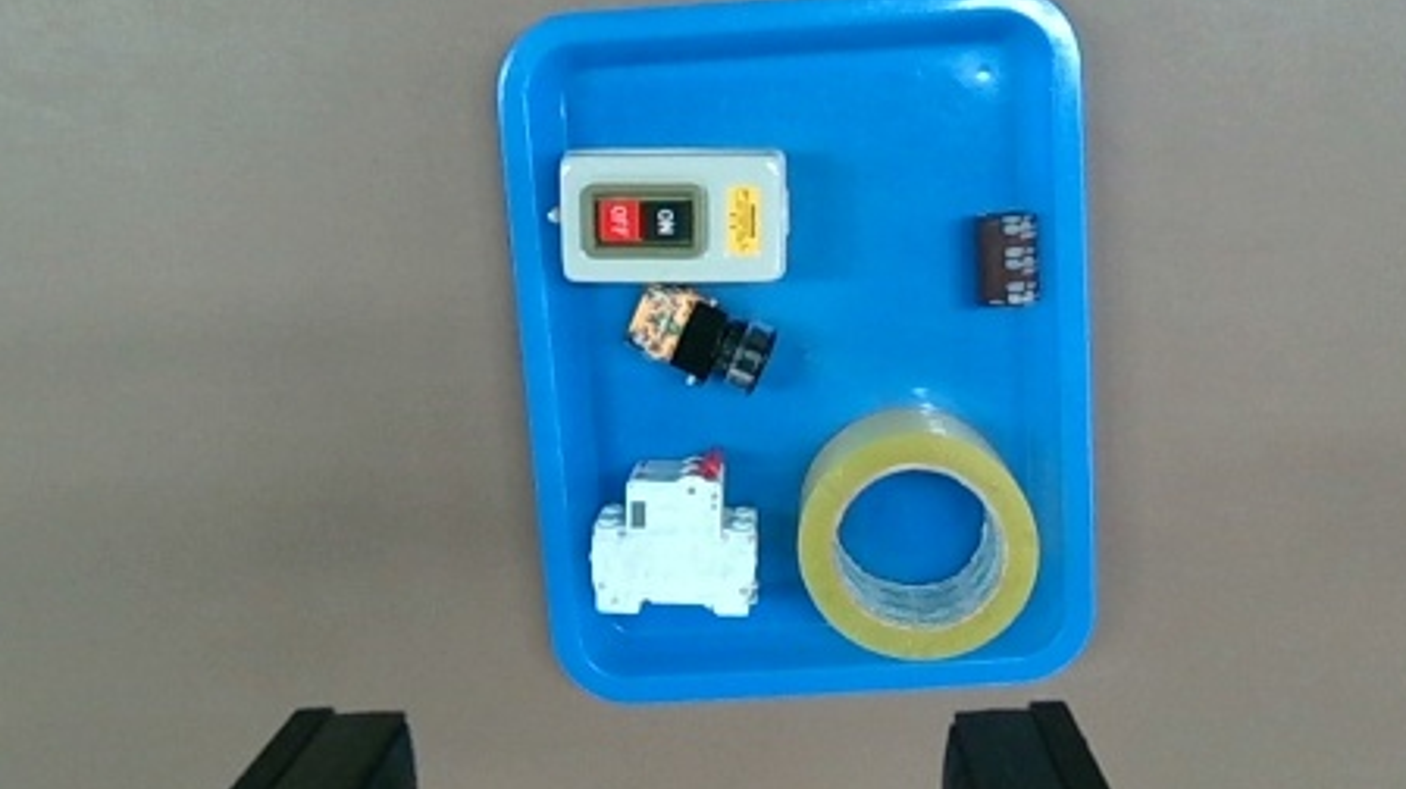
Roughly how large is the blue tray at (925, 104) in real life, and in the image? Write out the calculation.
True size ~ 33.4 cm
Edges: (783, 1), (829, 691)
Apparent size = sqrt((829 - 783)**2 + (691 - 1)**2) = 692 px
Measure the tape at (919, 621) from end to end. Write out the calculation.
True size ~ 11.9 cm
Edges: (919, 408), (919, 659)
Apparent size = 659 - 408 = 251 px
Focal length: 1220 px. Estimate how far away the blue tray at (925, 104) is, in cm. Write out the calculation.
Depth = focal length * true size / apparent size = 1220 * 33.4 / 692 = 58.9 cm
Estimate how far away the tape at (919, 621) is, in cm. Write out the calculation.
Depth = focal length * true size / apparent size = 1220 * 11.9 / 251 = 57.8 cm
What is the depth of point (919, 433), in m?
0.565
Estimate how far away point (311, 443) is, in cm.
61.1
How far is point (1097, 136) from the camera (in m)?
0.578
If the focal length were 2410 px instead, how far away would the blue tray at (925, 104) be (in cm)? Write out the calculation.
Depth = focal length * true size / apparent size = 2410 * 33.4 / 692 = 116.3 cm
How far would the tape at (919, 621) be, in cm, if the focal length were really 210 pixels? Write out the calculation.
Depth = focal length * true size / apparent size = 210 * 11.9 / 251 = 10.0 cm
